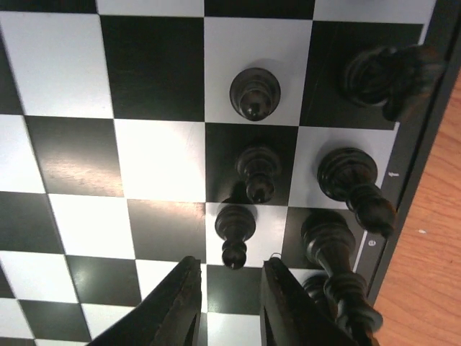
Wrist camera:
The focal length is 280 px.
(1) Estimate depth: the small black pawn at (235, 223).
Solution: Approximately 10.4 cm
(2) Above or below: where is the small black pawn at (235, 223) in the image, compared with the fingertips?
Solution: Above
